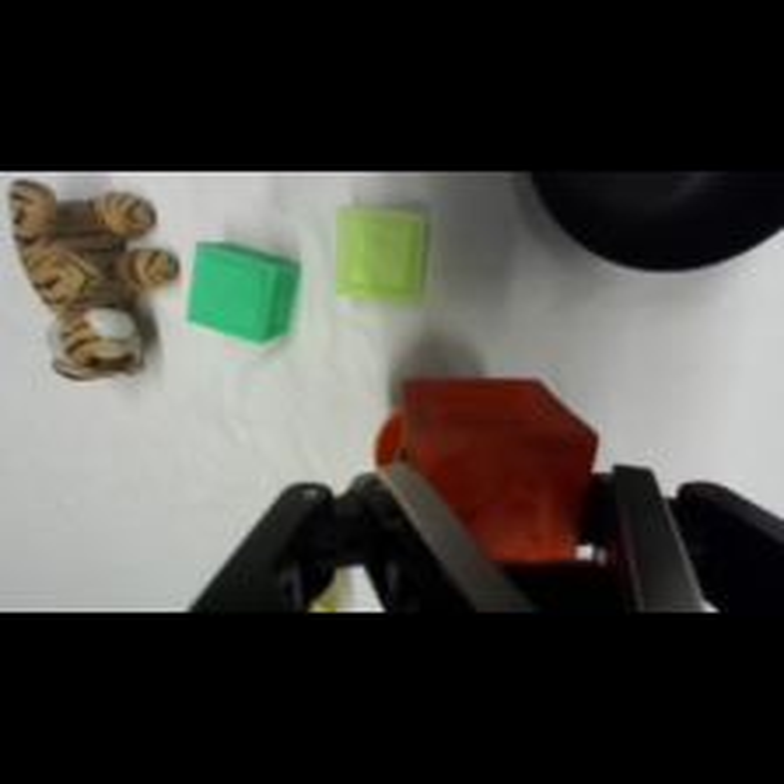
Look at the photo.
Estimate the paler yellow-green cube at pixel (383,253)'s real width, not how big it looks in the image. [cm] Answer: About 5.6cm
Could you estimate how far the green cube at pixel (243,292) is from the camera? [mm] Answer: About 282mm
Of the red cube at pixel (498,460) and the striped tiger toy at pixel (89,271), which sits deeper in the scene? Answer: The striped tiger toy
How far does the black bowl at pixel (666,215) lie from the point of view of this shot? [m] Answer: About 0.284m
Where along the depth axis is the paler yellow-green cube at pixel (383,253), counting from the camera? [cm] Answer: About 27.0cm
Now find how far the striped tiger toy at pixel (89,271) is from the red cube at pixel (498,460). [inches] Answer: About 11.2in
